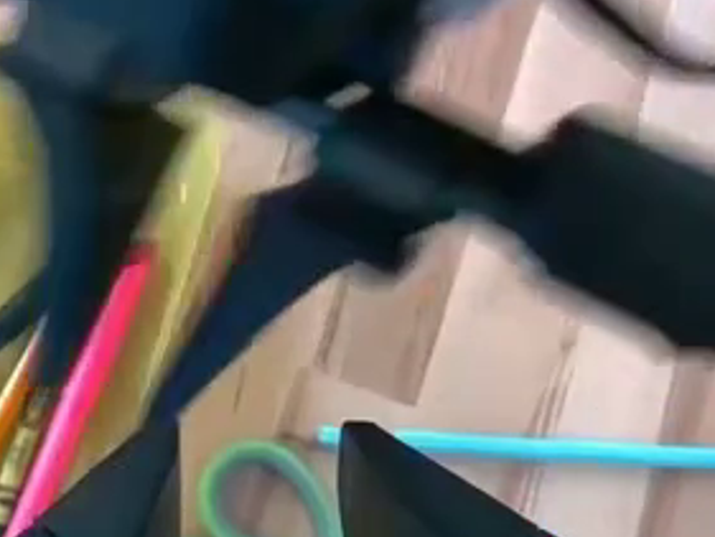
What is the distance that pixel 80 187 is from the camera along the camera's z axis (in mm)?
163

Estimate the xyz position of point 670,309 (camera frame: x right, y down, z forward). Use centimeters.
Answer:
(4.6, 0.7, 13.6)

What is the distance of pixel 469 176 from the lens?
0.151m

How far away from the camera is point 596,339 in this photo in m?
0.328

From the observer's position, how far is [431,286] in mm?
317

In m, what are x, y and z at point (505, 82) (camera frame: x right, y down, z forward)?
(0.056, -0.074, 0.353)

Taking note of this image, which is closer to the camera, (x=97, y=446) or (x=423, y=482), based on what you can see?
(x=423, y=482)

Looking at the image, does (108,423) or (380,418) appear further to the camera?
(380,418)

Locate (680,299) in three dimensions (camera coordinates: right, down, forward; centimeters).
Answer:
(4.8, 0.5, 13.6)

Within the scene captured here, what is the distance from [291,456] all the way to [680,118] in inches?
8.46

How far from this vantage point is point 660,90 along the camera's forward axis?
1.218ft

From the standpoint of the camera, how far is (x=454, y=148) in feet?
0.506

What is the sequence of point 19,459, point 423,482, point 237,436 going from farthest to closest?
1. point 237,436
2. point 19,459
3. point 423,482

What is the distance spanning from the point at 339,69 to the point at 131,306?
15.3 centimetres

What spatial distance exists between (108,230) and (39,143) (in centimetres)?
2.6

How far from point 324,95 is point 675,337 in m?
0.070

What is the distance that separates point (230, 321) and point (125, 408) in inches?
5.00

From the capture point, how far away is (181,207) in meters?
0.301

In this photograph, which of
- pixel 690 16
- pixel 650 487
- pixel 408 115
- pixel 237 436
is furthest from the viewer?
pixel 690 16

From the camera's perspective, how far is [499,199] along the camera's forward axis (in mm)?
144

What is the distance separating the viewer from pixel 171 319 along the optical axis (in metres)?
0.288

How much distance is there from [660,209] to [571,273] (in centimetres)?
1.6

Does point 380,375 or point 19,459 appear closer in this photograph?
point 19,459
